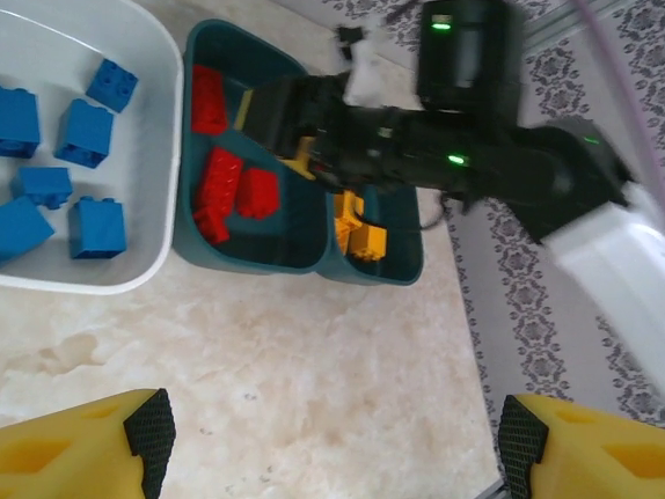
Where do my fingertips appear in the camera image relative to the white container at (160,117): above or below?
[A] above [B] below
[B] below
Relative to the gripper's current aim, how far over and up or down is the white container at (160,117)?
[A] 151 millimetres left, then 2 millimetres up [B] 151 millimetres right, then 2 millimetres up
[A] 151 millimetres left, then 2 millimetres up
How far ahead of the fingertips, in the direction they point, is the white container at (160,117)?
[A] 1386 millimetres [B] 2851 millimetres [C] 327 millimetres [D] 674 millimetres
[C] 327 millimetres
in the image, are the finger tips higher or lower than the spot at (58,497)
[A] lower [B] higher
[B] higher
